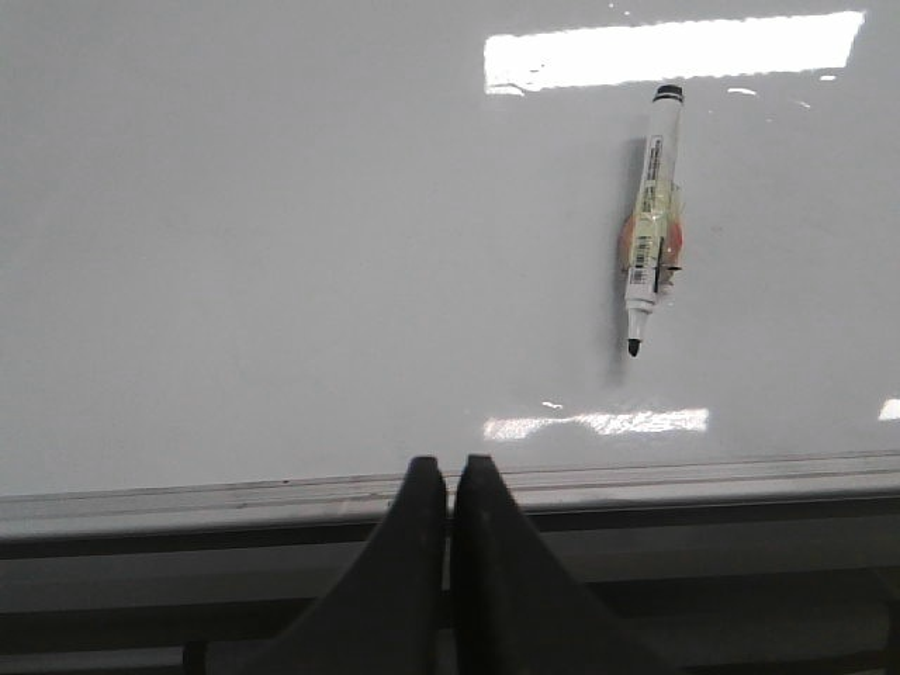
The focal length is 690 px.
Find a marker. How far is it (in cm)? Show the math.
Location: (651, 235)
Opposite edges: (629, 220), (677, 221)
Apparent size = sqrt((677 - 629)^2 + (221 - 220)^2) = 48 px
Actual size: about 2.4 cm
Distance from the camera = focal length * actual size / apparent size = 690 * 2.4 / 48 = 34.5 cm
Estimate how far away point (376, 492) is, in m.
0.321
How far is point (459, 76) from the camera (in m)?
0.381
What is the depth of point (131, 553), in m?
0.319
